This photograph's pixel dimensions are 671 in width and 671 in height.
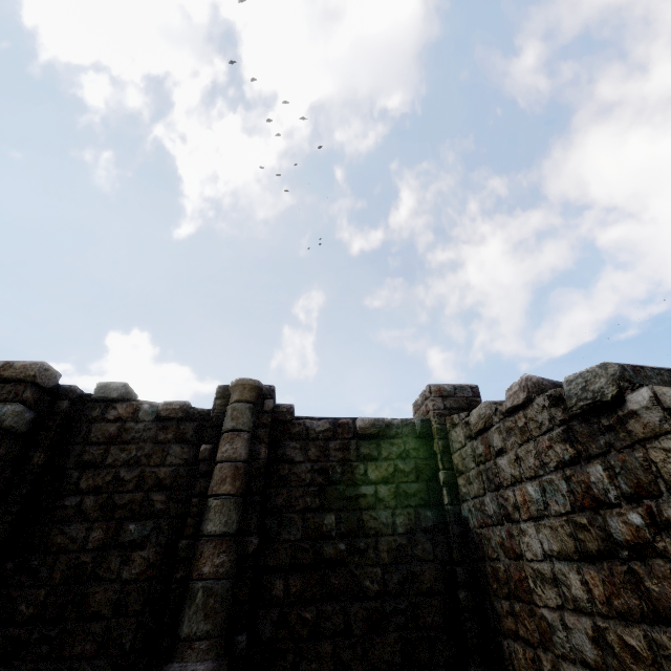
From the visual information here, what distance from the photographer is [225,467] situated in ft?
21.1

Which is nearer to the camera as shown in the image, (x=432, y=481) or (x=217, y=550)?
(x=217, y=550)

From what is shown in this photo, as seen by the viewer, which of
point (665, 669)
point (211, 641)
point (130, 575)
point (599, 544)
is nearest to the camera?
point (665, 669)

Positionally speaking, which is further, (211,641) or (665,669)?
(211,641)

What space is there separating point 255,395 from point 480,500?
488 centimetres

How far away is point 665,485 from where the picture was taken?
2992mm

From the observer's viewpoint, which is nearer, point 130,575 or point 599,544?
point 599,544

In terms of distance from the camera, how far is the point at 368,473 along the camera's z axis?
283 inches

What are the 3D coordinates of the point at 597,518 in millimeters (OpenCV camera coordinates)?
(2839, 1985, 3641)

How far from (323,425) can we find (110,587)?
464cm

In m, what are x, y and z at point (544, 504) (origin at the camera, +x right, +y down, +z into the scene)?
(2.76, 2.23, 4.42)

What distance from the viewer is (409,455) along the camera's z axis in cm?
747

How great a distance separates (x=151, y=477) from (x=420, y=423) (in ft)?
19.1

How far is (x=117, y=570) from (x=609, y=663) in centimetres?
706

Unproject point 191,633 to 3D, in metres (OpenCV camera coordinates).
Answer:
(-2.16, 4.48, 5.04)

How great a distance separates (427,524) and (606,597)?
3566 mm

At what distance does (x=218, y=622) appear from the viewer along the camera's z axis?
5.19m

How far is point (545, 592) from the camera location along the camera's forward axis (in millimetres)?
4309

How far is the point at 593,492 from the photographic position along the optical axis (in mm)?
3699

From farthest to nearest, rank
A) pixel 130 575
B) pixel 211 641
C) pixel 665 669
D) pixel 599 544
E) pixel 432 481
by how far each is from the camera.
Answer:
1. pixel 432 481
2. pixel 130 575
3. pixel 211 641
4. pixel 599 544
5. pixel 665 669

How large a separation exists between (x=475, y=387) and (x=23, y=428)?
952 centimetres

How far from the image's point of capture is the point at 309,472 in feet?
23.2

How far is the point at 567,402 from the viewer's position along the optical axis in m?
4.02
